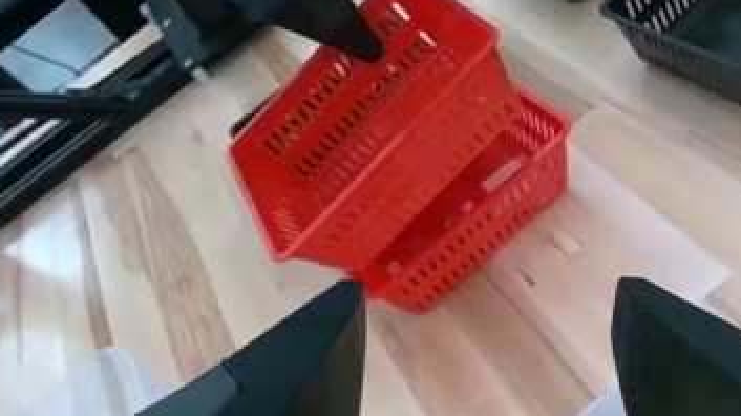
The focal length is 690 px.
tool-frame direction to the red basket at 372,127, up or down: down
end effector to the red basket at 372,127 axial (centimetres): 32
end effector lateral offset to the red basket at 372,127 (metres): left by 0.05
